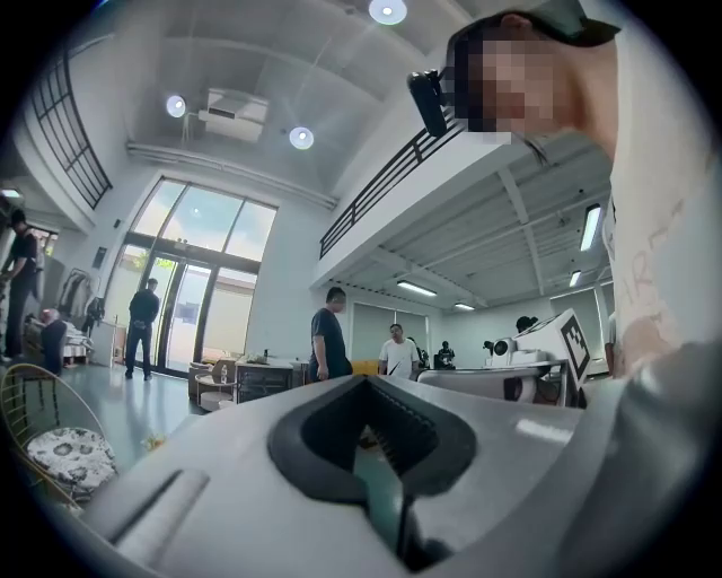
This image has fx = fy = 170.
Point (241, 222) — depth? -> Close to 135.0 in.
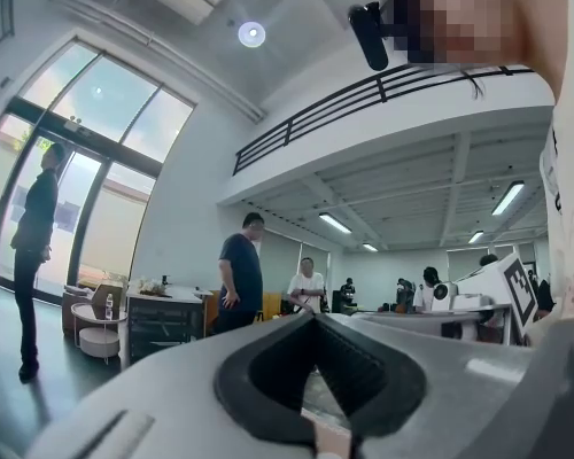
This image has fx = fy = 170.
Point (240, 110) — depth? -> Close to 142.6 in.
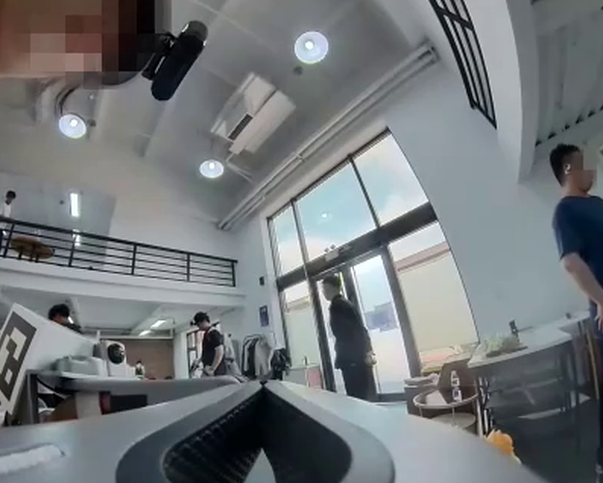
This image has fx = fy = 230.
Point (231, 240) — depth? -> Close to 247.1 in.
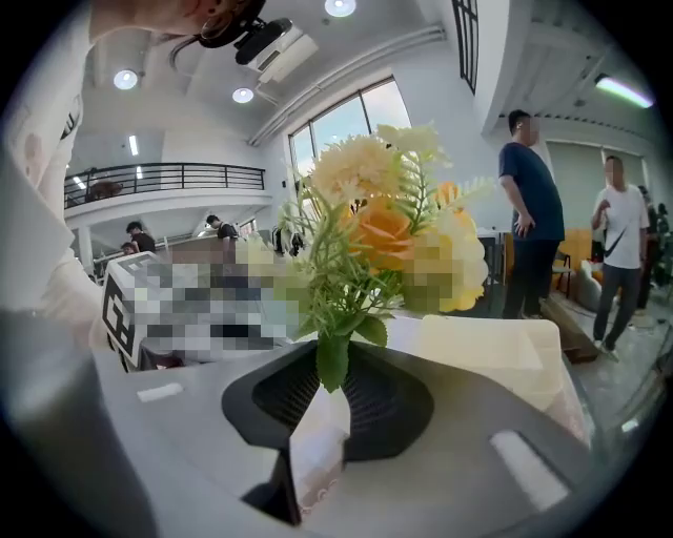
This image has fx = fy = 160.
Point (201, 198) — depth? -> Close to 131.0 in.
